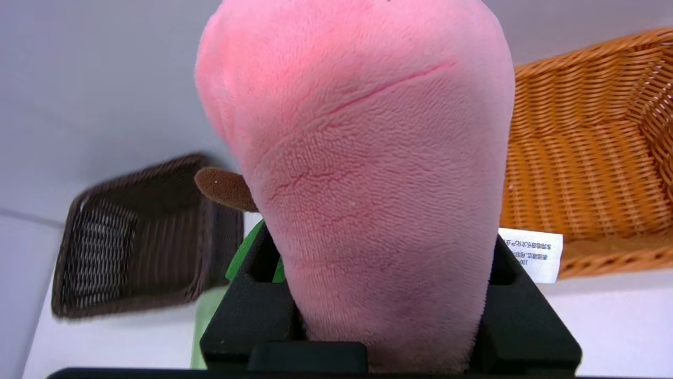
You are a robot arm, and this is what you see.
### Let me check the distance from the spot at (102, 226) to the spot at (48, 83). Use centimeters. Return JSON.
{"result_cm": 30.5}

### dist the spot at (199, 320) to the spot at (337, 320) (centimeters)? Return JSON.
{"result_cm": 48.7}

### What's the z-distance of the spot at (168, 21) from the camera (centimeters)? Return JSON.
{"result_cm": 27.3}

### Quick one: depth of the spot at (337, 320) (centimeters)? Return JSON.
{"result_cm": 7.9}

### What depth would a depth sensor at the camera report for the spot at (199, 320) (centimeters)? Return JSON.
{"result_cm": 49.3}

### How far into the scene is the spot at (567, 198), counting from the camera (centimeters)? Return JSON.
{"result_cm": 33.9}

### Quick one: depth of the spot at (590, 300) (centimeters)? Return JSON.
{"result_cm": 31.5}

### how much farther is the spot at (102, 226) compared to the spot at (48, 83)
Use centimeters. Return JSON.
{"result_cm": 23.2}

